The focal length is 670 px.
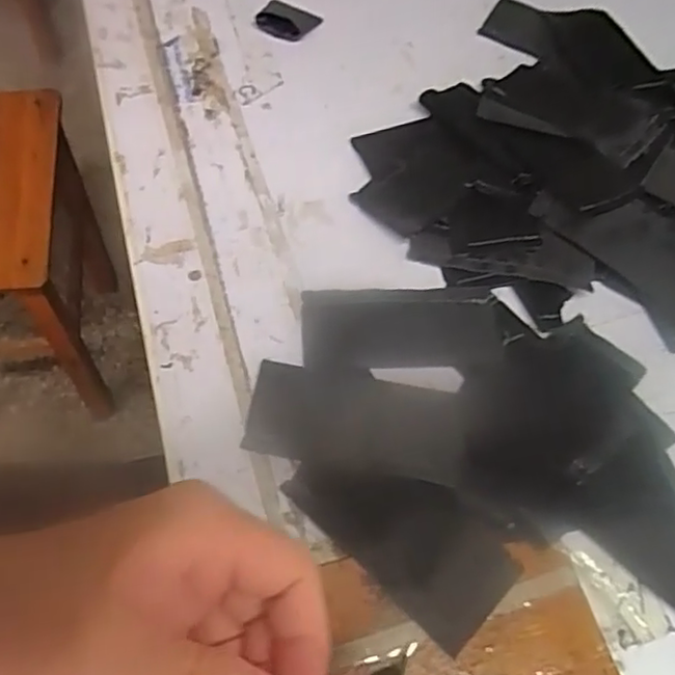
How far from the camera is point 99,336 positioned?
1.222 metres

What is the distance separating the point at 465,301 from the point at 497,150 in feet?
0.383

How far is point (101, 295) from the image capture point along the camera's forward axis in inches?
49.85

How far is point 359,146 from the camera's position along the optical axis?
0.469 metres

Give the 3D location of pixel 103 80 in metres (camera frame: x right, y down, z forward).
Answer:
(-0.171, -0.188, 0.478)

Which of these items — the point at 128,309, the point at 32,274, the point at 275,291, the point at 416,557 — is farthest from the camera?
the point at 128,309

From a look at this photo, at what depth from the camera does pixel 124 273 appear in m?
1.402

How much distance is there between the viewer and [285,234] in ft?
1.413

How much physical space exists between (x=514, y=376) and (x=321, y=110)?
237 mm

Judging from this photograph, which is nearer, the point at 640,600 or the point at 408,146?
the point at 640,600

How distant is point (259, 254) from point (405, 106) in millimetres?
168

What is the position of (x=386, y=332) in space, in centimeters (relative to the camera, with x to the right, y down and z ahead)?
(2.9, -0.3, 40.0)

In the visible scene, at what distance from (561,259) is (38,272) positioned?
1.918ft

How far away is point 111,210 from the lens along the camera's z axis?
1388 mm

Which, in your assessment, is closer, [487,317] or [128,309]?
[487,317]

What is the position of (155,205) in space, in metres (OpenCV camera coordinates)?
(-0.119, -0.087, 0.431)

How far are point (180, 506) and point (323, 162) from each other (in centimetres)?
32.8

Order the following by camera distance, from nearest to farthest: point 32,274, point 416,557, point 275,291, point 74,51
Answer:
point 416,557, point 275,291, point 32,274, point 74,51

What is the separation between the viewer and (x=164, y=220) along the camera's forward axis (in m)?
0.425

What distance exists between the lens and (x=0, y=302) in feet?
4.074

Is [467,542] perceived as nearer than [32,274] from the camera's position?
Yes

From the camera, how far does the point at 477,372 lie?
38.8 cm

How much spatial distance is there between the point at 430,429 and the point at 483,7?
0.387m
